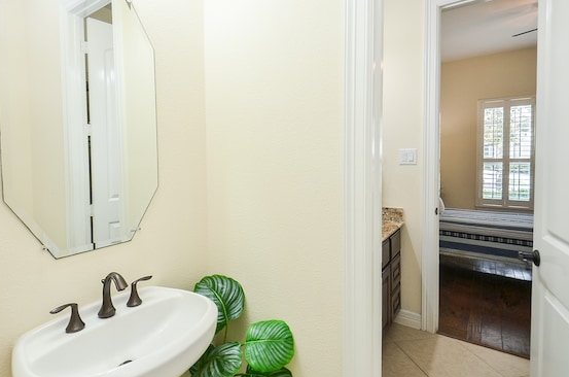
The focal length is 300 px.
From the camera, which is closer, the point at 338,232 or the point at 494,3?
the point at 338,232

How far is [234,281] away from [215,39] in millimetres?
1138

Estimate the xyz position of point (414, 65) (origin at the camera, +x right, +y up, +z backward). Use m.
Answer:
(1.01, 0.96, -2.37)

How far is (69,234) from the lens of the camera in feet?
3.22

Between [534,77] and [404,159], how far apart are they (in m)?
3.94

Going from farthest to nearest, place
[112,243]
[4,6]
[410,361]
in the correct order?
[410,361] > [112,243] > [4,6]

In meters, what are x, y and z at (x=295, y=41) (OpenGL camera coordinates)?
(0.04, 0.59, -1.20)

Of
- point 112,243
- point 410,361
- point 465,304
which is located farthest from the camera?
point 465,304

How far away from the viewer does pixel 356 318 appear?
1.12 metres

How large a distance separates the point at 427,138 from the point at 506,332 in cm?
158

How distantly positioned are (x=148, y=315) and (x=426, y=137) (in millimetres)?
2163

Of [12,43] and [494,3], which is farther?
[494,3]

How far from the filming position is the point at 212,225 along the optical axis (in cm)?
148

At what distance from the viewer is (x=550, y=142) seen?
3.73 ft

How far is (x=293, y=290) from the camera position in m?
1.26

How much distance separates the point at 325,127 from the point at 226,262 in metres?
0.79

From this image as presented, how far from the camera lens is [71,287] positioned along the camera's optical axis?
98 centimetres

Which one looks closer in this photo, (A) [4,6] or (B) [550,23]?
(A) [4,6]

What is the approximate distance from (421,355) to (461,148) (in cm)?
438

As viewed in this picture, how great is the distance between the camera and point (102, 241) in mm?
1069

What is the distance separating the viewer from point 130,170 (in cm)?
116

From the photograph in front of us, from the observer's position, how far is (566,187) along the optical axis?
3.32 feet

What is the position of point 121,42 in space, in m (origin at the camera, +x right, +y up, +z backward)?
(-0.62, 0.56, -1.11)
